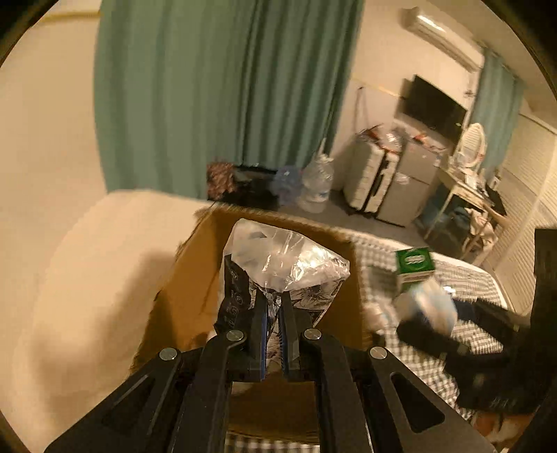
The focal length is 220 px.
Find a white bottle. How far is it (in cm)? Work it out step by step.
Position in the image: (318, 173)
Edge pixels: (302, 172), (333, 178)
Size in pixels = sqrt((333 - 302)^2 + (178 - 172)^2) = 32 px
Actual size: about 23.2 cm
Depth = focal length * actual size / size in pixels = 220 * 23.2 / 32 = 159.5 cm
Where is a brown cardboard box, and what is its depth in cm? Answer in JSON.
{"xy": [277, 408], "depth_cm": 23.8}
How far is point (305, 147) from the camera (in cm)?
187.5
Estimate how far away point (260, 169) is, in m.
2.088
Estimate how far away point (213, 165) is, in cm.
153.2
